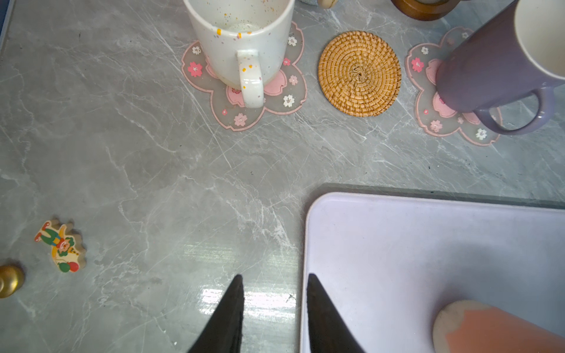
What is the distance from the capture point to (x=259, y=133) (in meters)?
0.239

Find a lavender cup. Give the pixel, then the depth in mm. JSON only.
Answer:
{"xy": [489, 70], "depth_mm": 203}

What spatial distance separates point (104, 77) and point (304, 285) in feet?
1.046

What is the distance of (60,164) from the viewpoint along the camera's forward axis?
21.9cm

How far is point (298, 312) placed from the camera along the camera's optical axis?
221 millimetres

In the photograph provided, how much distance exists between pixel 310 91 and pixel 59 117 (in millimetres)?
293

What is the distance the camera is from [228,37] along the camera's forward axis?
14.7 centimetres

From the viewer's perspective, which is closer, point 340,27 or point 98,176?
point 98,176

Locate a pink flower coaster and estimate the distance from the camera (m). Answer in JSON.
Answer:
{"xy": [245, 119], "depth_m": 0.237}

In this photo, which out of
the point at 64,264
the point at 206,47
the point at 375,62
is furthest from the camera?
the point at 375,62

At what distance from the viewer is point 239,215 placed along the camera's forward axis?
0.227 metres

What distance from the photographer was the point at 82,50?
0.233 m

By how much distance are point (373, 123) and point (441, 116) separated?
0.305 feet

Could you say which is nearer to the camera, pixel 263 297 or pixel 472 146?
pixel 263 297

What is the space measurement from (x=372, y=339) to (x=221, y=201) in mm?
224

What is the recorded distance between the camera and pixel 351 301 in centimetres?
22.4

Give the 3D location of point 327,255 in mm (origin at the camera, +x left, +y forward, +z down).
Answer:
(-59, 227, 88)

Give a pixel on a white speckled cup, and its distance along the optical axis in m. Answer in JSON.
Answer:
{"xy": [241, 39], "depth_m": 0.149}

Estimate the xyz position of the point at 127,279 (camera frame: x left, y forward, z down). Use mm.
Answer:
(160, 212, 106)

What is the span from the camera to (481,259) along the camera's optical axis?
0.789 ft

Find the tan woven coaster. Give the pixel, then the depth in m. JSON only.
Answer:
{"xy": [359, 73], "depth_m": 0.252}
